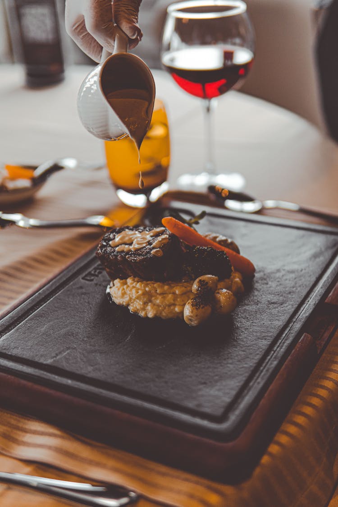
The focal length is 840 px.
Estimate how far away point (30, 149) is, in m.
1.047
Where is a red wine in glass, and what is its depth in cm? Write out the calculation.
Pixel: (207, 68)
Endpoints: (166, 69), (251, 64)
Size in the image = sqrt((251 - 166)**2 + (69 - 64)**2) = 85 px
True size ~ 8.8 cm
Distance from the camera = focal length * true size / size in the image = 840 * 8.8 / 85 = 87.0 cm
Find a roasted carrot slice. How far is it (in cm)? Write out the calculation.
Pixel: (204, 241)
Endpoints: (162, 218), (254, 271)
Size in the image = sqrt((254 - 162)**2 + (271 - 218)**2) = 106 px
True size ~ 8.6 cm
Distance from the camera = focal length * true size / size in the image = 840 * 8.6 / 106 = 68.2 cm
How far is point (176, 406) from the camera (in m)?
0.557
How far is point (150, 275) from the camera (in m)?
0.644
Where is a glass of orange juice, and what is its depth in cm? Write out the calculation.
Pixel: (149, 166)
Endpoints: (126, 203), (162, 102)
Size in the image = sqrt((162 - 126)**2 + (203 - 102)**2) = 107 px
True size ~ 10.9 cm
Distance from the camera = focal length * true size / size in the image = 840 * 10.9 / 107 = 85.6 cm
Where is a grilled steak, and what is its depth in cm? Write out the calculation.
Pixel: (158, 256)
Endpoints: (98, 248), (231, 266)
Size in the image = sqrt((231 - 98)**2 + (266 - 248)**2) = 134 px
True size ~ 10.4 cm
Distance from the camera = focal length * true size / size in the image = 840 * 10.4 / 134 = 65.2 cm
